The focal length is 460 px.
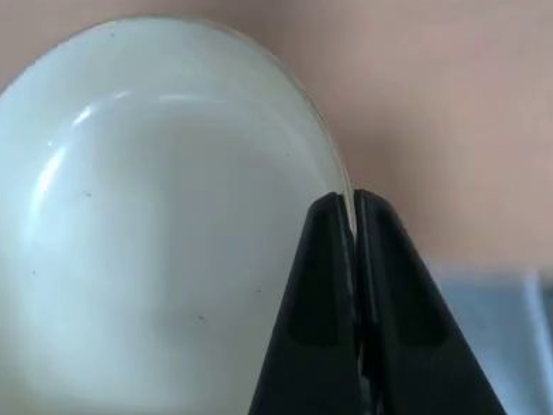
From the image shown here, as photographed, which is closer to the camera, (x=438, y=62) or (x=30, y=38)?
(x=438, y=62)

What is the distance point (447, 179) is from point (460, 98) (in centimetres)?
4.3

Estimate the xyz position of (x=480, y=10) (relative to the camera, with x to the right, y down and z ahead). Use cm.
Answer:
(10.7, -10.3, 23.3)

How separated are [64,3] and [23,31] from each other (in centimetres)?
3.6

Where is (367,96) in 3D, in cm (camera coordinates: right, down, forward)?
(4.9, -5.8, 24.0)

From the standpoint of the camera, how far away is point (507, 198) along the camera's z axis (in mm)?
206

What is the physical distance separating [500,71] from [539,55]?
2.0cm

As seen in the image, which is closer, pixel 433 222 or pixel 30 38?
pixel 433 222

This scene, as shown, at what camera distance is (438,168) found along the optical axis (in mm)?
220

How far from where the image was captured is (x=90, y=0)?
12.63 inches

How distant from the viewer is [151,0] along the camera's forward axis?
304 millimetres

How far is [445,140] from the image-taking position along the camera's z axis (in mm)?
222

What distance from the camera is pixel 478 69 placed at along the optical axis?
225 millimetres

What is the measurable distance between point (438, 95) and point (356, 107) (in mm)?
42

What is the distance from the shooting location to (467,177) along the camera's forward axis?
214 mm

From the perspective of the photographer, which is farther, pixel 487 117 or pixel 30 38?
pixel 30 38

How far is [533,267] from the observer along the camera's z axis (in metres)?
0.19

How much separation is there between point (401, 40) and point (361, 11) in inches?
1.17

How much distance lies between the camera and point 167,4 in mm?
298

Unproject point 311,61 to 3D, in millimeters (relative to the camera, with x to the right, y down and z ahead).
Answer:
(20, -81, 257)

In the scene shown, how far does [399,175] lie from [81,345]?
157 mm
